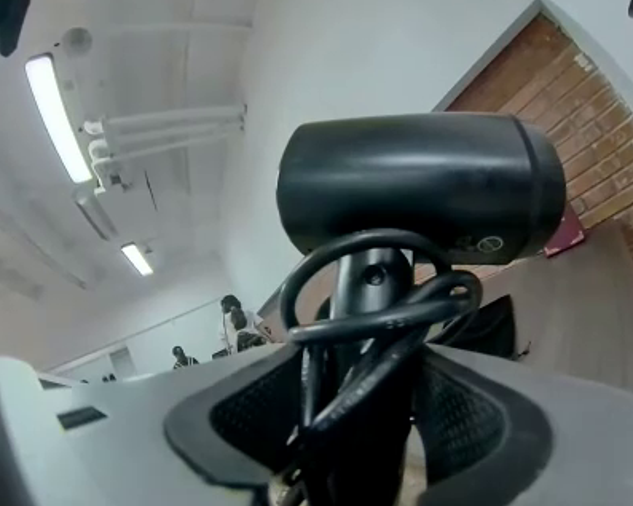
Between pixel column 287, row 267 and pixel column 244, row 120, how far is it? Use feet. 4.8
How far does pixel column 300, row 48 lie from the point of view of this shot? Use feet. 3.7
Looking at this photo, would you say pixel column 404, row 332 is nearer to the camera than pixel column 287, row 267? Reply YES or NO. YES.
Measured from the camera, is pixel column 244, row 39 farther than pixel column 246, row 10? Reply YES or NO. YES.
For this image, determine the depth of pixel column 244, row 120. Use feet. 6.7
Compute the depth of pixel column 265, row 47 in camera coordinates. Use feet. 4.5
